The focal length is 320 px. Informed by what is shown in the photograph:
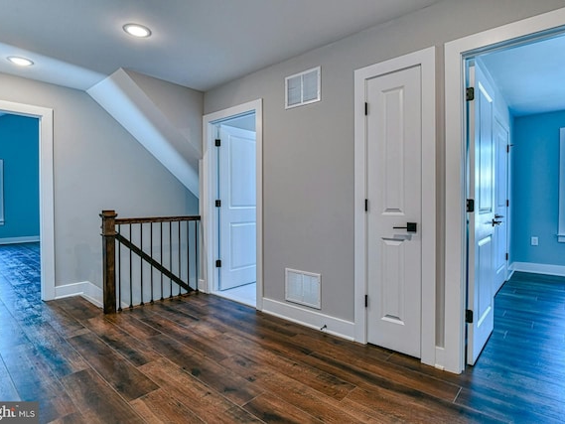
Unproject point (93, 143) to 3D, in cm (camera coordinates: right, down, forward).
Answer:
(-238, -87, 413)

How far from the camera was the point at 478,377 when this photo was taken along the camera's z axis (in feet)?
6.57

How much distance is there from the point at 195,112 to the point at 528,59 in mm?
3422

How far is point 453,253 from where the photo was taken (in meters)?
2.06

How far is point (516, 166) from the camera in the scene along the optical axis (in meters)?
5.07

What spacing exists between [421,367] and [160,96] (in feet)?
11.5

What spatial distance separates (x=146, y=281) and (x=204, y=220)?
5.63ft

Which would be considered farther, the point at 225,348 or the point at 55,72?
the point at 55,72

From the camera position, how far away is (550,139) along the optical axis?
188 inches

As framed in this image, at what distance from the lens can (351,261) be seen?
8.51 feet

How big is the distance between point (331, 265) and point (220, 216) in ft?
5.79

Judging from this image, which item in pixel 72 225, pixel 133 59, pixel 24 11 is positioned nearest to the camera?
pixel 24 11

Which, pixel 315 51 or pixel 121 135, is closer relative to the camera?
pixel 315 51

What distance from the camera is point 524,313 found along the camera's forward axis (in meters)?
3.19

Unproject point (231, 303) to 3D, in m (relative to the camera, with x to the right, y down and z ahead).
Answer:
(-0.56, 1.01, 3.58)

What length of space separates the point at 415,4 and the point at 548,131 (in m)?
4.12

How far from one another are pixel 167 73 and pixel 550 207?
5.56m

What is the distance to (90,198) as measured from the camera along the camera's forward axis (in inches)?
162

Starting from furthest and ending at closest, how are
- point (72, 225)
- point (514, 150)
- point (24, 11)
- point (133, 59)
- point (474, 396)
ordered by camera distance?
point (514, 150) > point (72, 225) > point (133, 59) > point (24, 11) > point (474, 396)

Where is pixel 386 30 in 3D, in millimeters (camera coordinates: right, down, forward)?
(757, -1318, 2339)

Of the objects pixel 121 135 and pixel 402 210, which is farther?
pixel 121 135

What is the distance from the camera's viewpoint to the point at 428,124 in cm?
213

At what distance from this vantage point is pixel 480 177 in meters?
2.25
